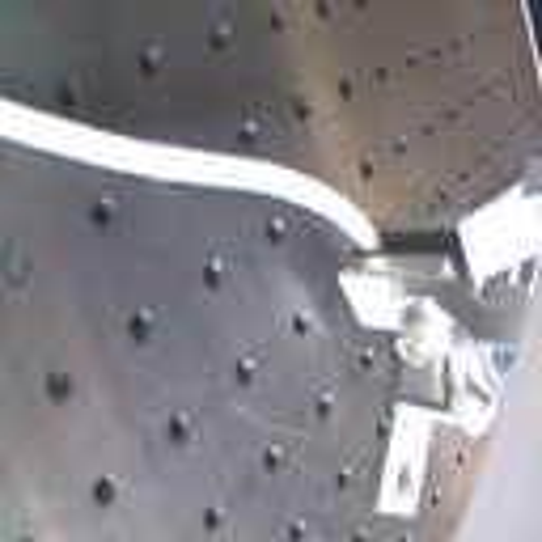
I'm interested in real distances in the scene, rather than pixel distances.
Distance (point (235, 188), point (260, 95)): 2.6 centimetres
closest between point (235, 188) and point (82, 378): point (82, 378)
point (260, 95)/point (353, 480) closer to camera: point (260, 95)
point (349, 362) z distance from camera: 16.3 centimetres
camera depth of point (374, 188): 17.4 centimetres
point (175, 103) depth (from camera): 12.5 centimetres
